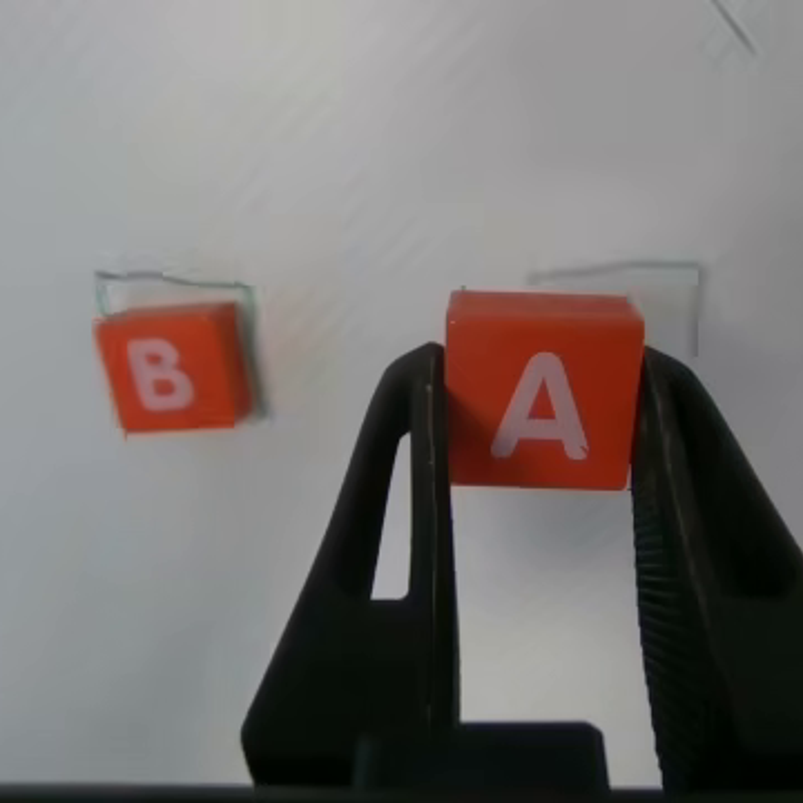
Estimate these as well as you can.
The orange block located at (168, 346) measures 3.1 cm across.
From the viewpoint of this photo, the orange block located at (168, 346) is 16.9 cm away.
